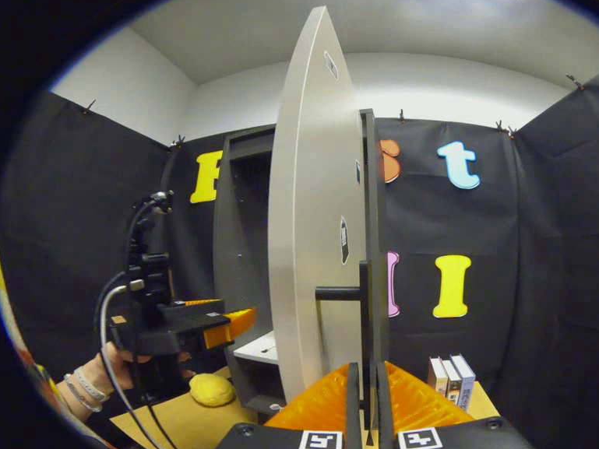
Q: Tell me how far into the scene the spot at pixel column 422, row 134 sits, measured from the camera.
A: approximately 93.4 cm
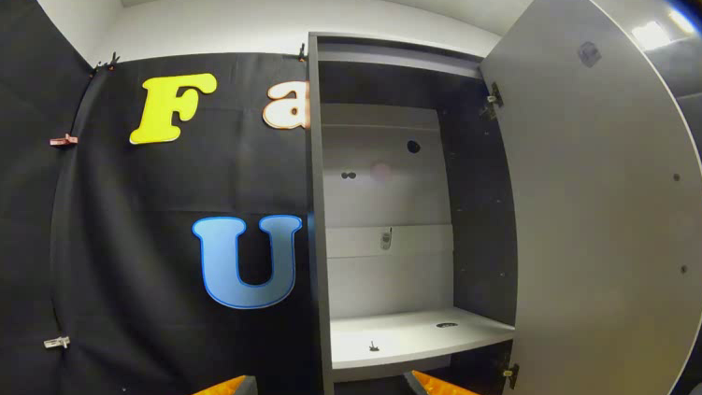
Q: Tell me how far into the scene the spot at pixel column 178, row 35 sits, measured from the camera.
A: approximately 92.9 cm
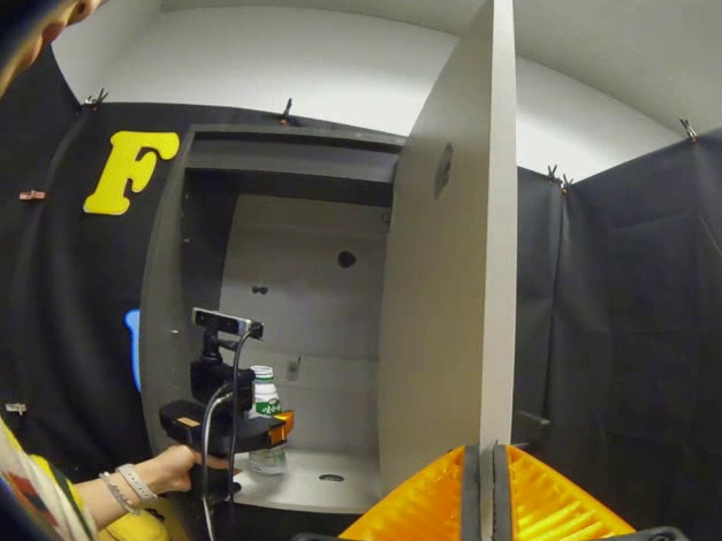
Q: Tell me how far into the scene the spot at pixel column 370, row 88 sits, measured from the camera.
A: approximately 125.9 cm
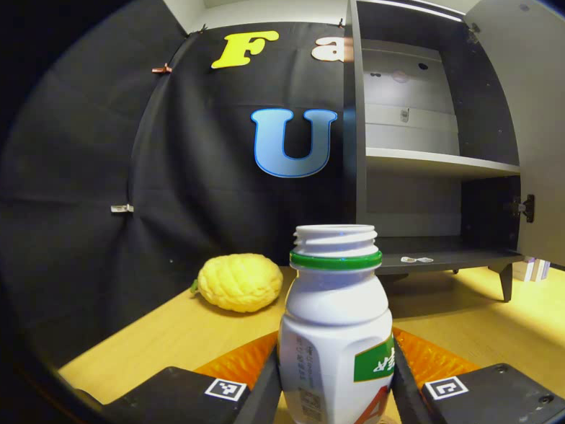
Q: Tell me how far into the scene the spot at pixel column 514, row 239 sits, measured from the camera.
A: approximately 27.4 cm
